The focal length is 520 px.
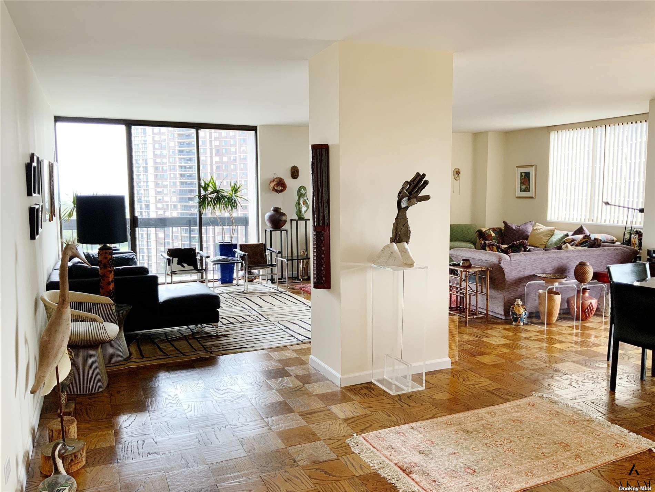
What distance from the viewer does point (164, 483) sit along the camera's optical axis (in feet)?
8.48

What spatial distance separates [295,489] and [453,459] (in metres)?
0.88

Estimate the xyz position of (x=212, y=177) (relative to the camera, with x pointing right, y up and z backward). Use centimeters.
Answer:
(-182, 107, -821)

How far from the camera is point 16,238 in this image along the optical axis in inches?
110

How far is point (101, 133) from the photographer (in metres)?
7.57

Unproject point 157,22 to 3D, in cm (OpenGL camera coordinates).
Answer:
(-106, 139, -324)

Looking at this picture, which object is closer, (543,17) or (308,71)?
(543,17)

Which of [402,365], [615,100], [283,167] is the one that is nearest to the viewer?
[402,365]

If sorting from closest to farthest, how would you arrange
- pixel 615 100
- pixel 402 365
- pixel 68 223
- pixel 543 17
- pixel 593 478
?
1. pixel 593 478
2. pixel 543 17
3. pixel 402 365
4. pixel 615 100
5. pixel 68 223

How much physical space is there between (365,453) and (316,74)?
274 centimetres

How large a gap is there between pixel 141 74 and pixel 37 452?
10.6ft

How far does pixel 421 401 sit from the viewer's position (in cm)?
361

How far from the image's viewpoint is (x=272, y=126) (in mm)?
8539

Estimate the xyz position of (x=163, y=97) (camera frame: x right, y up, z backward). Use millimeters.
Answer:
(-1838, 1658, -5820)

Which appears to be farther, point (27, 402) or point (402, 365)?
point (402, 365)

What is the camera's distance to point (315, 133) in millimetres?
4051

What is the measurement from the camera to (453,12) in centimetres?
312

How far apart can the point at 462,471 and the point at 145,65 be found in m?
3.85

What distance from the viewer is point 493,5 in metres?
3.01

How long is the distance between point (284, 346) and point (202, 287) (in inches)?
48.0

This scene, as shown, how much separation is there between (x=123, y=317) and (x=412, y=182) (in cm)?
258

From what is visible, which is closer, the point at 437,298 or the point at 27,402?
the point at 27,402

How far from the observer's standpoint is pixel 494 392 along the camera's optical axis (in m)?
3.76
